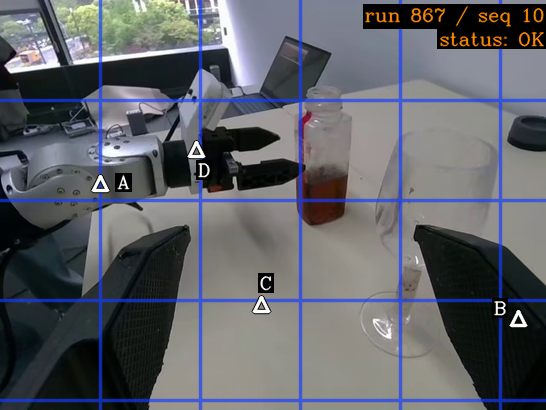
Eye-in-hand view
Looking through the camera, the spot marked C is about 33 centimetres away.
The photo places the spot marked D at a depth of 32 centimetres.
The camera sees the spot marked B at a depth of 6 centimetres.
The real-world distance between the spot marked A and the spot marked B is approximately 31 centimetres.
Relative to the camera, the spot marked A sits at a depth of 29 centimetres.
